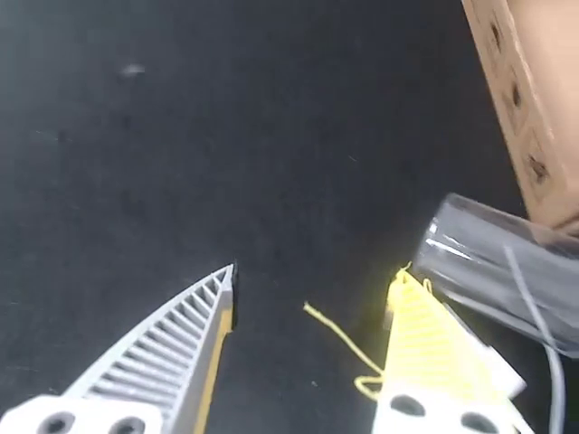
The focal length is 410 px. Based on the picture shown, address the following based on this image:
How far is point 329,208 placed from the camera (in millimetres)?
221

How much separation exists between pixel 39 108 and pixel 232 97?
166 mm

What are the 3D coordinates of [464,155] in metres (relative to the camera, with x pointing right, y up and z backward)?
(0.093, 0.029, -0.207)

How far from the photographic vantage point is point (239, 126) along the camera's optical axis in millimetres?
255

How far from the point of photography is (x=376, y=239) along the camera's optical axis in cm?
20.9

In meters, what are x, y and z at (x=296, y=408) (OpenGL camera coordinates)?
(0.008, -0.095, -0.200)

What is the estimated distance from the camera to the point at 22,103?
1.078 feet

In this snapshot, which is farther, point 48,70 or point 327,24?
point 48,70

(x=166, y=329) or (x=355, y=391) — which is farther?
(x=355, y=391)

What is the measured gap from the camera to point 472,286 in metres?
0.170

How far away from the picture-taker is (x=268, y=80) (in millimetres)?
258

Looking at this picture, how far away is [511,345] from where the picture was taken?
17.9 cm

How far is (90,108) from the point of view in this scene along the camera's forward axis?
303 millimetres

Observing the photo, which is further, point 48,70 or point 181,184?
point 48,70

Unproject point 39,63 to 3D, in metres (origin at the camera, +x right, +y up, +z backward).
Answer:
(-0.196, 0.122, -0.337)

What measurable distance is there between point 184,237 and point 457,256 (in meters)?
0.149

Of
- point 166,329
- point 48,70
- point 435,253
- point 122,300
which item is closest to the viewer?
point 166,329

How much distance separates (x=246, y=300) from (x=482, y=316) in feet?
0.376

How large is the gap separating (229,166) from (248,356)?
0.109 m

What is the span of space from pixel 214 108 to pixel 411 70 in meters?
0.121

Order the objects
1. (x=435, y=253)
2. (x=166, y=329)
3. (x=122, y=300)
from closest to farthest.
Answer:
(x=166, y=329) → (x=435, y=253) → (x=122, y=300)

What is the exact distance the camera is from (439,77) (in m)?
0.223

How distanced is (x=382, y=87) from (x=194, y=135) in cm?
11.8
